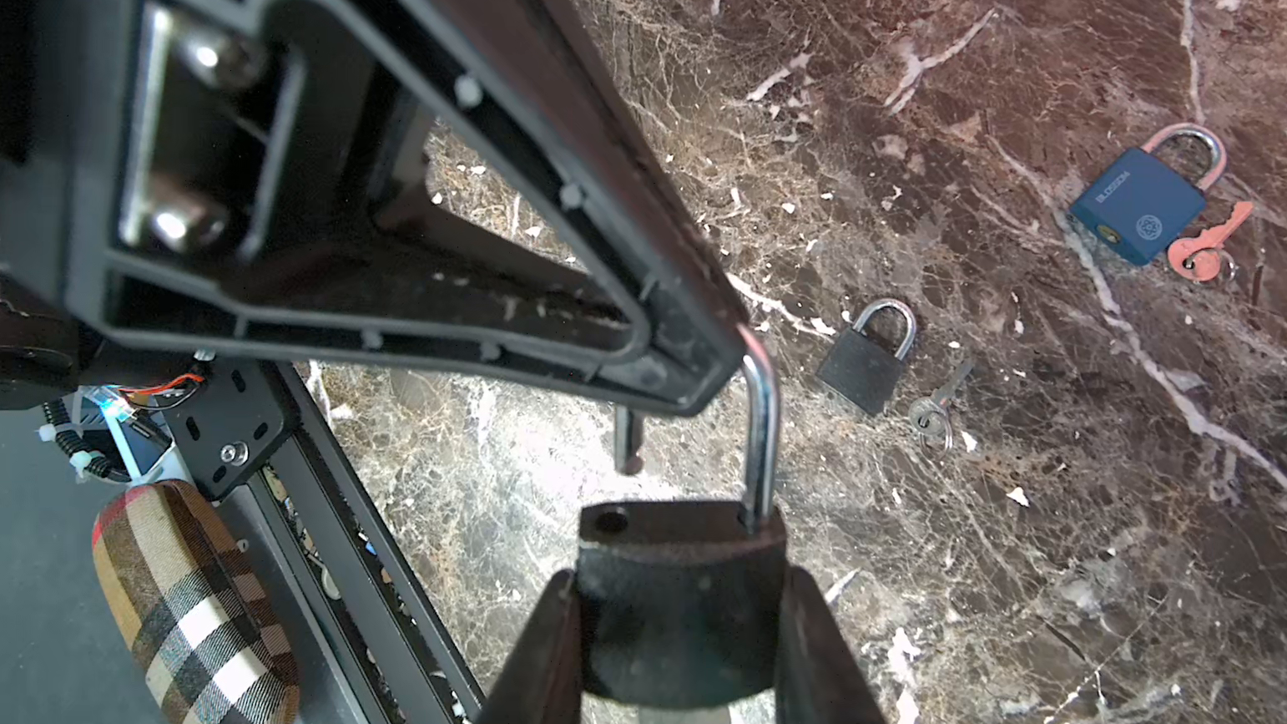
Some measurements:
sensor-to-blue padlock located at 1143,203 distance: 0.244 m
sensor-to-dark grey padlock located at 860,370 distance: 0.260 m
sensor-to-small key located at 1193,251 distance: 0.247 m
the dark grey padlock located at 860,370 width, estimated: 0.031 m
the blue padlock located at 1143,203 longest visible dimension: 0.066 m
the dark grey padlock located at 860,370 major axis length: 0.053 m
